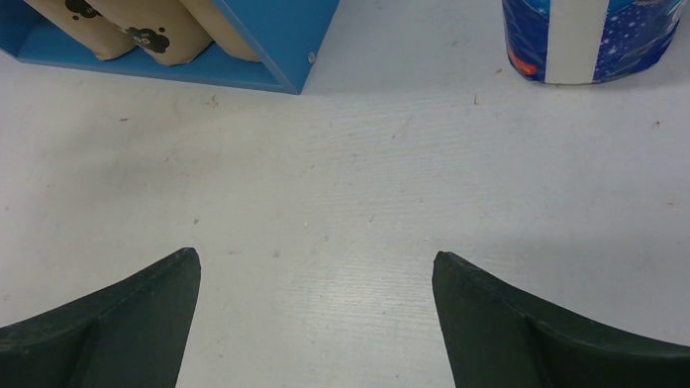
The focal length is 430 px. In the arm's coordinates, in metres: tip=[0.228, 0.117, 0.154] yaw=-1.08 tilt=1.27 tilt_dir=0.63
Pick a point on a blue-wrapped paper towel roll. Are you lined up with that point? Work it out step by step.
Blue-wrapped paper towel roll: pixel (590, 17)
Spot straight below the gripper: (416, 310)
Error right in the image ≈ 0.123 m
Error up in the image ≈ 0.143 m
Image right, in the arm's axes = (cos(yaw), sin(yaw)) = (cos(-1.08), sin(-1.08)) = (0.471, -0.882)
Image up, in the arm's axes = (-sin(yaw), cos(yaw)) = (0.882, 0.471)
Move = error right × image right + error up × image up = 0.123 × (0.471, -0.882) + 0.143 × (0.882, 0.471) = (0.184, -0.041) m
Goal = tip + move = (0.228, 0.117) + (0.184, -0.041) = (0.412, 0.076) m
Length of the move = √(0.184² + (-0.041)²) = 0.189 m
Lined up (within 0.02 m)? 0.189 ≥ 0.02, so no
